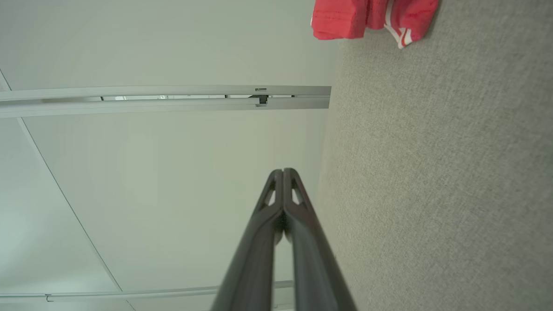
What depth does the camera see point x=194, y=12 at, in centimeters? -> 56.1 centimeters
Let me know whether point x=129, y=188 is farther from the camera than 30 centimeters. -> Yep
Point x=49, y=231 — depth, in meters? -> 0.755 meters
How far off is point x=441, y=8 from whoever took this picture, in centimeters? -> 14.8 centimeters
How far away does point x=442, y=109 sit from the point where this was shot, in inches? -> 6.0 inches
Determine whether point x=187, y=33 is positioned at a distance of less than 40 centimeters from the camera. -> Nope
